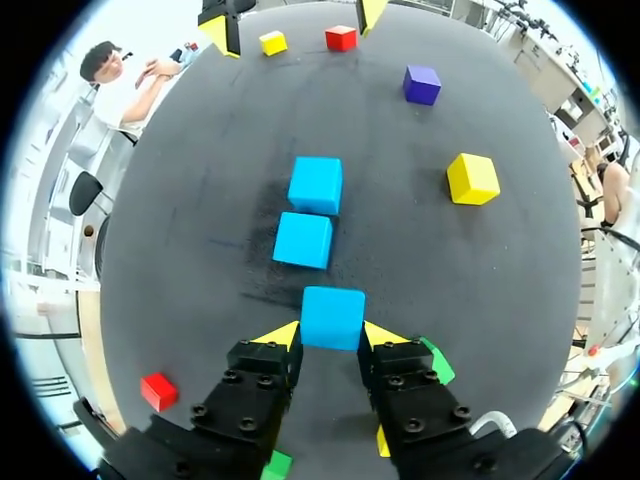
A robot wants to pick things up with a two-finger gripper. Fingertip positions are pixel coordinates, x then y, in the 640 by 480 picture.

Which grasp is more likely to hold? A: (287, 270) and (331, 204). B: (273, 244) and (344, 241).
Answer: B

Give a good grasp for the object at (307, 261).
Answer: [[272, 240], [346, 250]]

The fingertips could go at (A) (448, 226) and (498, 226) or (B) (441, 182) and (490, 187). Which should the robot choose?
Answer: B

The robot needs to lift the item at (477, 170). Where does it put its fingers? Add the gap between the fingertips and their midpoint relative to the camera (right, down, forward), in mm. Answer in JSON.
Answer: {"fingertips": [[429, 176], [499, 194]], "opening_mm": 73, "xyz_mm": [113, -48, 140]}

